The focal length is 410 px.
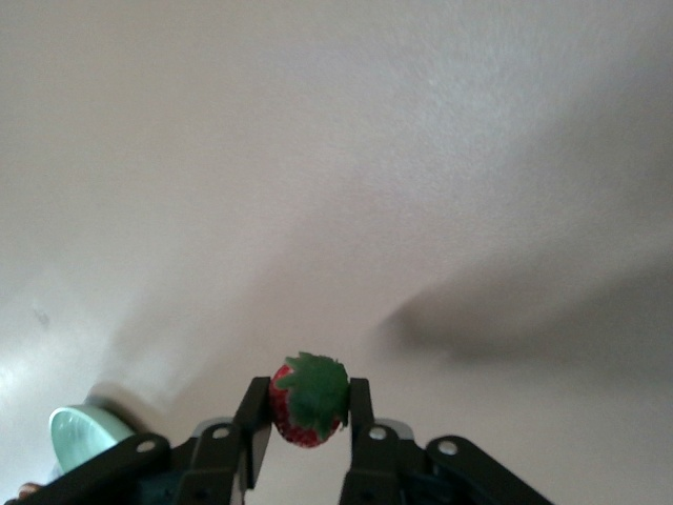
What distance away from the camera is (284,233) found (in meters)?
0.22

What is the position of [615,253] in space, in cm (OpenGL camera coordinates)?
(9.8, 0.0, -14.3)

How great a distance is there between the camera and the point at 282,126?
201 mm

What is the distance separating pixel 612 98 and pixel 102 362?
440 millimetres

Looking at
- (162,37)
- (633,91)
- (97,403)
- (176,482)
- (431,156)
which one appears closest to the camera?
(176,482)

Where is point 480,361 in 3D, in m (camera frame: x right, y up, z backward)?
(0.064, -0.049, -0.184)

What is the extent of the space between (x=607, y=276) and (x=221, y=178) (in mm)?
193

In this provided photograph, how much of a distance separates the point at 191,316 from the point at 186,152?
0.12 metres

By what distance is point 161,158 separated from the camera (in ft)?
0.84

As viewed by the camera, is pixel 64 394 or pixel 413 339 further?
pixel 64 394

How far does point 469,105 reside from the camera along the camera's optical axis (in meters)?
0.15

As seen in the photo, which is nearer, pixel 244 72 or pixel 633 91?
pixel 633 91

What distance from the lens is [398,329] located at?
7.94 inches

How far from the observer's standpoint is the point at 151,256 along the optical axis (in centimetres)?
29.3

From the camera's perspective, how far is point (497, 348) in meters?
0.18

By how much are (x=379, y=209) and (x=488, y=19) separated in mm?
84

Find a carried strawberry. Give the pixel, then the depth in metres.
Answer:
[307,401], 0.136 metres

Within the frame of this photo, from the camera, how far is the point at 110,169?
0.29 metres
